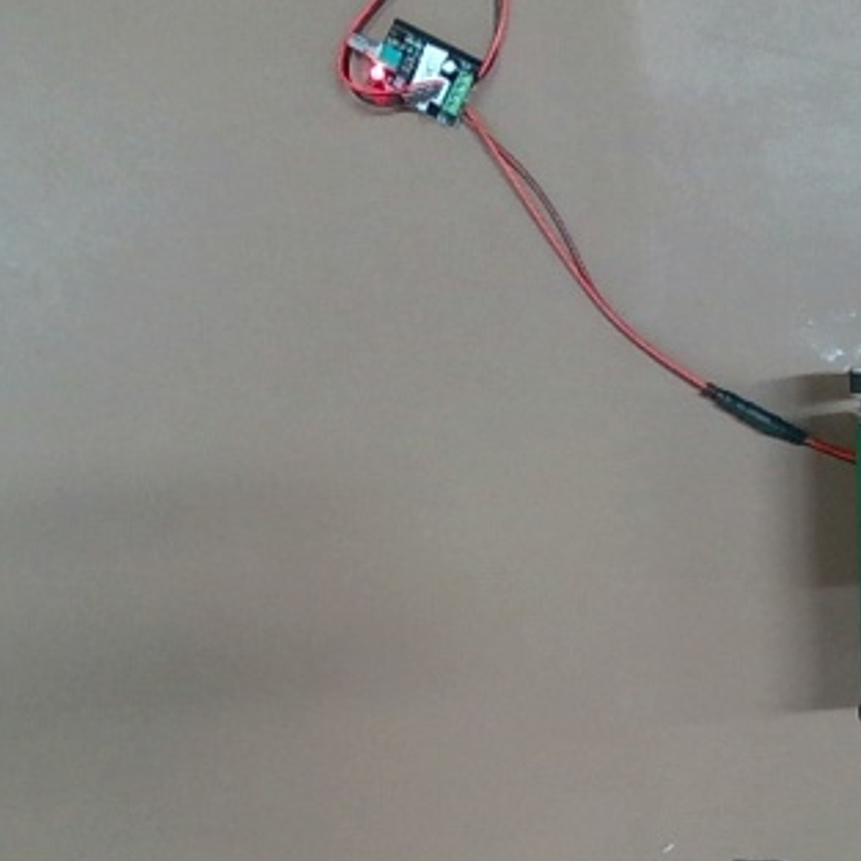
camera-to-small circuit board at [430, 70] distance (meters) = 0.528
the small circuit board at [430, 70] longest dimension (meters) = 0.052
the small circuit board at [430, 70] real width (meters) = 0.033
